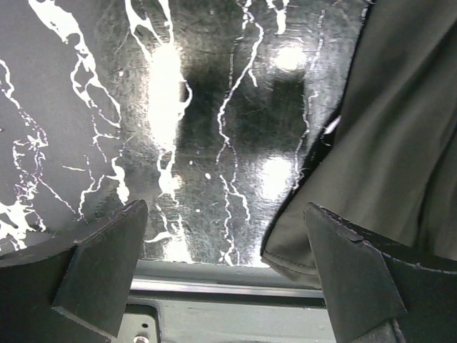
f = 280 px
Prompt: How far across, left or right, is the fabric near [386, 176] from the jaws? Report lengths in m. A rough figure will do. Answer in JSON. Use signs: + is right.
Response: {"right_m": 0.11}

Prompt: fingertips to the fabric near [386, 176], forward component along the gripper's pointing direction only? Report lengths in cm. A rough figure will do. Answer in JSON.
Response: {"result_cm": 4}

